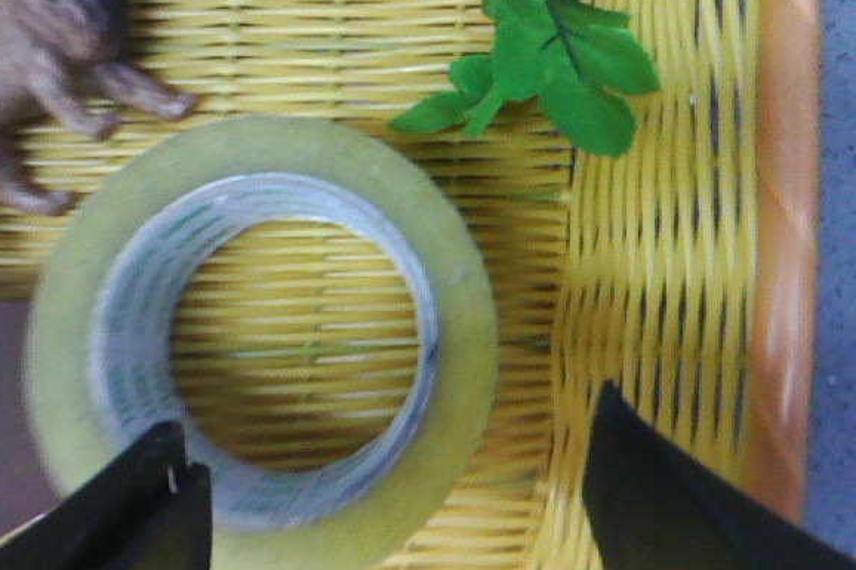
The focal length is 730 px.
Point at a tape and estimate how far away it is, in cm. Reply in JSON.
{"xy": [465, 330], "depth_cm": 17.6}
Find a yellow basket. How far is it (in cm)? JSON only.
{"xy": [781, 227], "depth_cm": 16.3}
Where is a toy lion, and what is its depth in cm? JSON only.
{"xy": [43, 36], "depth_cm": 21.0}
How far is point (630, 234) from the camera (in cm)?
20.0
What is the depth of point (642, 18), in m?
0.201
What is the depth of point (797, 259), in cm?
16.1
